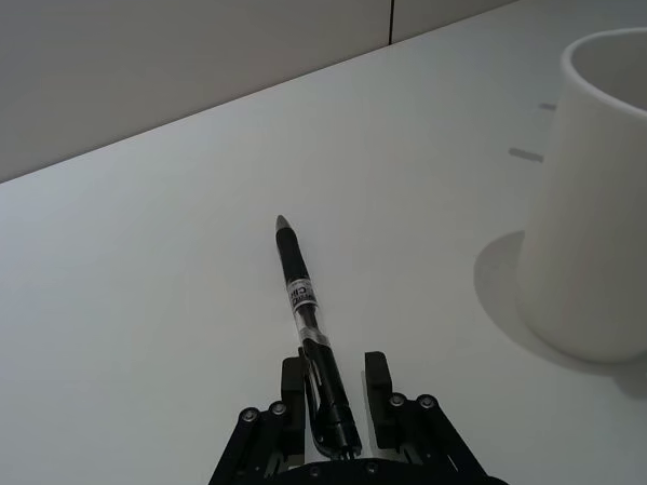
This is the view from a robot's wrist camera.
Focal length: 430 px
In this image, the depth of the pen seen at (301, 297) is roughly 8.2 in.
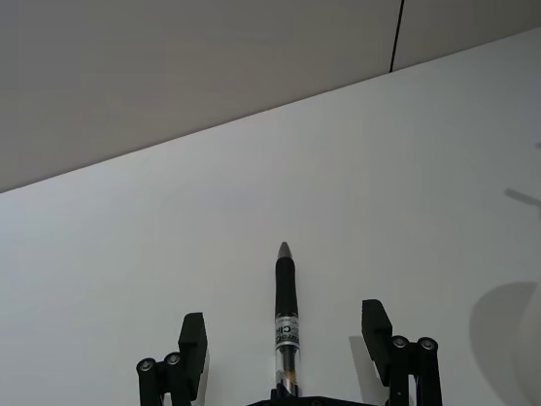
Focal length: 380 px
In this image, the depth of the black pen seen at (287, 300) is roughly 8.2 in.
